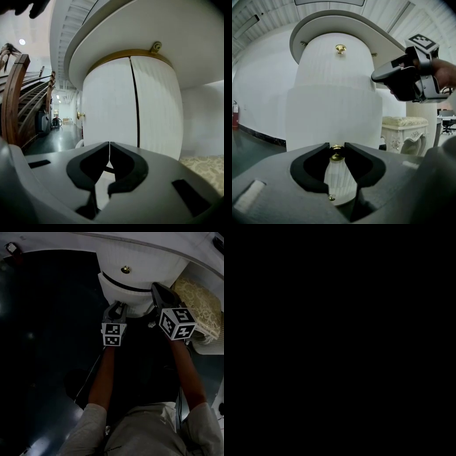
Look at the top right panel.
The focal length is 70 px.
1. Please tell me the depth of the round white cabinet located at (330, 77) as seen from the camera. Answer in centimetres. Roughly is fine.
I'd say 13 cm.
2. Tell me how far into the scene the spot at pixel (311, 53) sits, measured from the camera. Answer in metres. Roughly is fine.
Somewhere near 0.13 m.
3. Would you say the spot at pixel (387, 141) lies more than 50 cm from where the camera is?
No
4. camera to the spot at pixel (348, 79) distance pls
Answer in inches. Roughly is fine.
5 in, roughly.
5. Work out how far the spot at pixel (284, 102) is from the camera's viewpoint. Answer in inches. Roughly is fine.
I'd say 22 in.
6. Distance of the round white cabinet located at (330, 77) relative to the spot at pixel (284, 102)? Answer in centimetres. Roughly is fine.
roughly 74 cm
